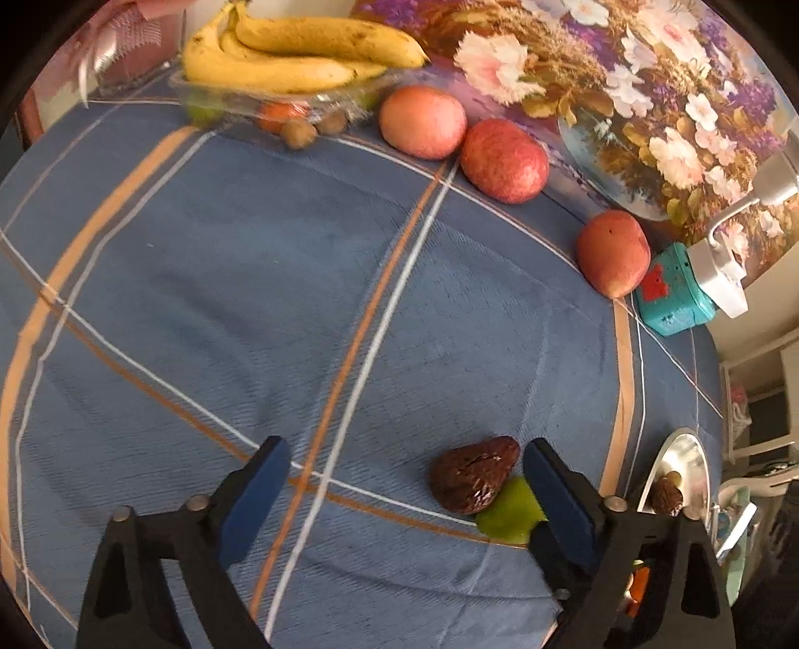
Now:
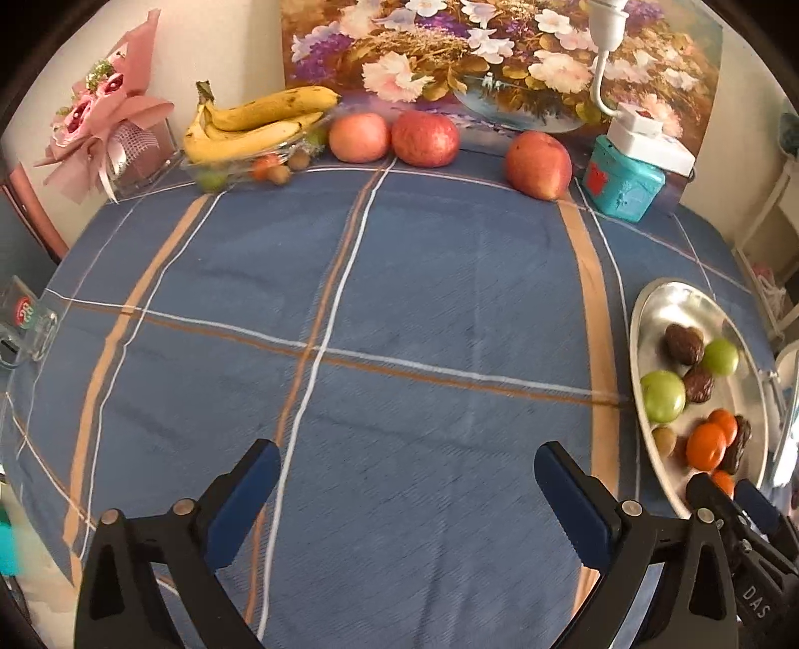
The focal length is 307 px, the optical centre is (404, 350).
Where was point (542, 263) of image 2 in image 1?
[590, 393]
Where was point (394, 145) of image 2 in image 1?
[466, 152]
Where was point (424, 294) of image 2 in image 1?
[468, 418]
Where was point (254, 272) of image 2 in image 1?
[231, 306]
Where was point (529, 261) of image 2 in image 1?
[580, 388]
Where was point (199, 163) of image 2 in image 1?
[196, 83]
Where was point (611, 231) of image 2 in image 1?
[647, 349]
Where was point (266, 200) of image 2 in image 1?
[270, 170]
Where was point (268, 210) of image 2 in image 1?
[269, 189]
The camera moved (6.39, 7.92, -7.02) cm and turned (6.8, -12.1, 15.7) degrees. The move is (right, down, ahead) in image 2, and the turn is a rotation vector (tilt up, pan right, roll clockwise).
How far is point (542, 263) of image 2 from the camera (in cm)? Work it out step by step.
Same point in image 1: (590, 393)
Lens distortion: too large to triangulate
Depth by eye ≈ 22.5 cm
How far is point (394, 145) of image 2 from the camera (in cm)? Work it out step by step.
Same point in image 1: (466, 152)
Lens distortion: too large to triangulate
Depth by eye ≈ 28.4 cm
